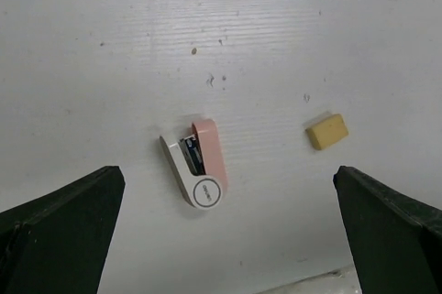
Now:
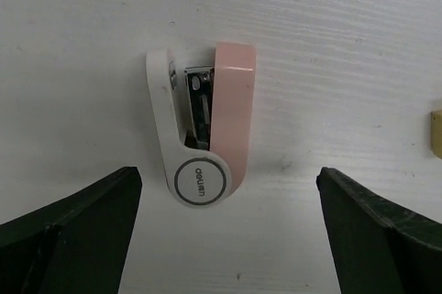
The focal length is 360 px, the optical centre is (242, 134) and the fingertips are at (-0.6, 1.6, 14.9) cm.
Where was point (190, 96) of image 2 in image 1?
[188, 150]
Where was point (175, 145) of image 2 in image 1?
[189, 175]
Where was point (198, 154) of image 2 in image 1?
[202, 177]
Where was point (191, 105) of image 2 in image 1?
[190, 155]
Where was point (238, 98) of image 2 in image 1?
[213, 144]
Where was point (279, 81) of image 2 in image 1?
[227, 135]
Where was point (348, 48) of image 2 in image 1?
[254, 109]
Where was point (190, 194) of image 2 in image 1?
[203, 201]
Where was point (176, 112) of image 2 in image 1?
[184, 159]
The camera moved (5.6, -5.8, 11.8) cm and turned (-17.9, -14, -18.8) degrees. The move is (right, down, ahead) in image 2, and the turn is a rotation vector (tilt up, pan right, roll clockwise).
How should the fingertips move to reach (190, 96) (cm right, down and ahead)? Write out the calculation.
In image 1: (188, 150)
Lens distortion: small
Corrected for the turn = (188, 150) rotated by (17.9, 14, 18.8) degrees = (292, 32)
Parallax in x = 292 - 190 = 102 px
Pixels from centre = 292 - 242 = 50 px
Depth = (focal length × move right - pixels from centre × move ahead) / parallax = (360 × 5.6 - 50 × 11.8) / 102 = (2016 - 590) / 102 = 1426 / 102 = 14.0 cm
Right of the camera = (x - centre x) × depth / focal length = (190 - 242) × 14.0 / 360 = -2.0 cm
Down from the camera = (y - centre y) × depth / focal length = (96 - 134) × 14.0 / 360 = -1.5 cm
From the fingertips = (right, down, depth) - fingertips = (-2.0, -1.5, 14.0) - (-0.6, 1.6, 14.9) = (-1.4, -3.1, -0.9) cm
Between the fingers? no
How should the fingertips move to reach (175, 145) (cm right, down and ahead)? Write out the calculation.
In image 1: (189, 175)
Lens distortion: small
Corrected for the turn = (189, 175) rotated by (17.9, 14, 18.8) degrees = (285, 58)
Parallax in x = 285 - 175 = 110 px
Pixels from centre = 285 - 242 = 43 px
Depth = (focal length × move right - pixels from centre × move ahead) / parallax = (360 × 5.6 - 43 × 11.8) / 110 = (2016 - 507.4) / 110 = 1508.6 / 110 = 13.7 cm
Right of the camera = (x - centre x) × depth / focal length = (175 - 242) × 13.7 / 360 = -2.5 cm
Down from the camera = (y - centre y) × depth / focal length = (145 - 134) × 13.7 / 360 = 0.4 cm
From the fingertips = (right, down, depth) - fingertips = (-2.5, 0.4, 13.7) - (-0.6, 1.6, 14.9) = (-1.9, -1.2, -1.2) cm
Between the fingers? maybe
